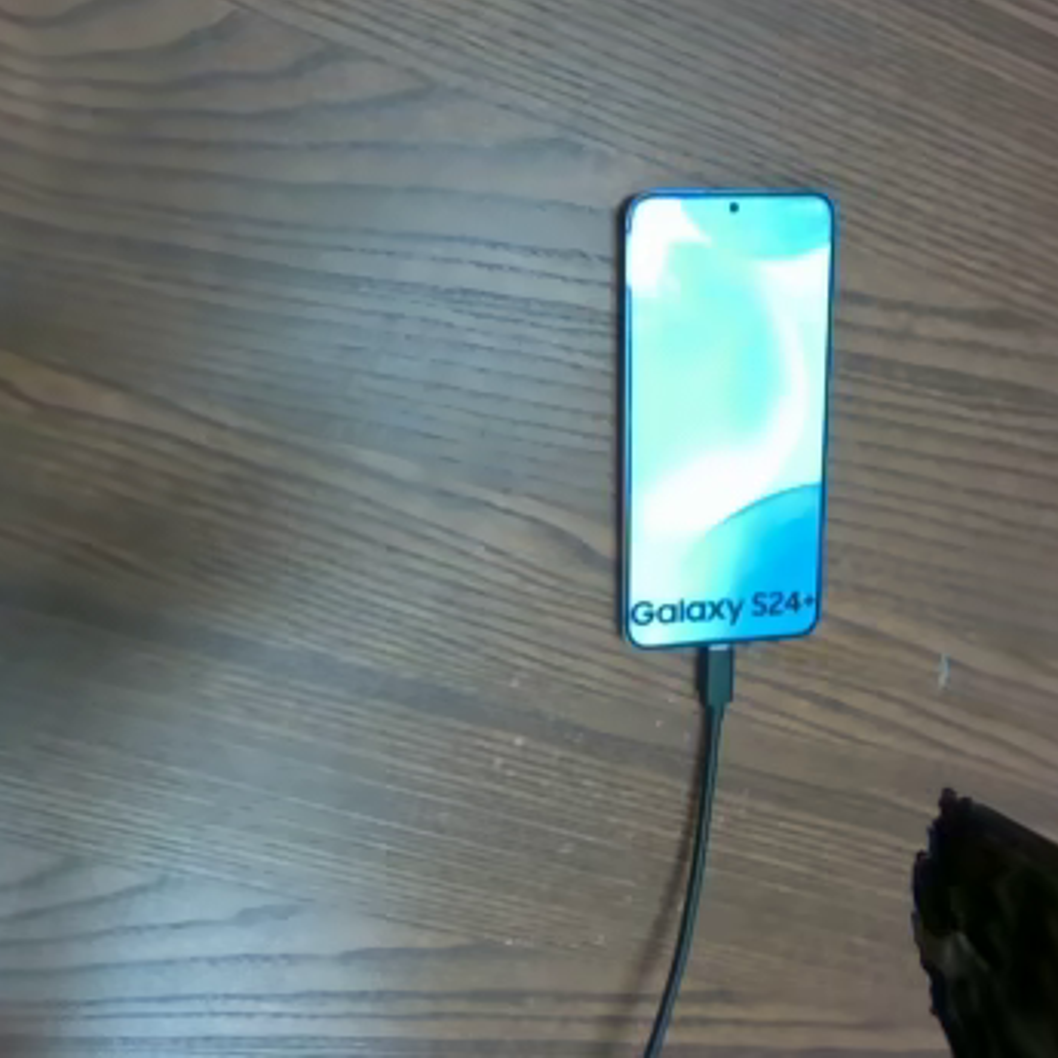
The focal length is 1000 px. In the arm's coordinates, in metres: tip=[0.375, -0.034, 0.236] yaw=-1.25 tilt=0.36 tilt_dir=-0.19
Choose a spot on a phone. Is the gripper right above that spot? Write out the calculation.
Phone: at (731, 249)
Where the gripper would land: (255, 503)
Gap right in the image: about 0.159 m
Gap up in the image: about 0.085 m
Image right, in the arm's axes = (cos(yaw), sin(yaw)) = (cos(-1.25), sin(-1.25)) = (0.315, -0.949)
Image up, in the arm's axes = (-sin(yaw), cos(yaw)) = (0.949, 0.315)
Move = gap right * image right + gap up * image up = 0.159 * (0.315, -0.949) + 0.085 * (0.949, 0.315) = (0.131, -0.124) m
New position = tip + move = (0.375, -0.034) + (0.131, -0.124) = (0.506, -0.158) m
Distance to move = sqrt(0.131^2 + (-0.124)^2) = 0.180 m
Lined up (within 0.02 m)? 0.180 >= 0.02, so no
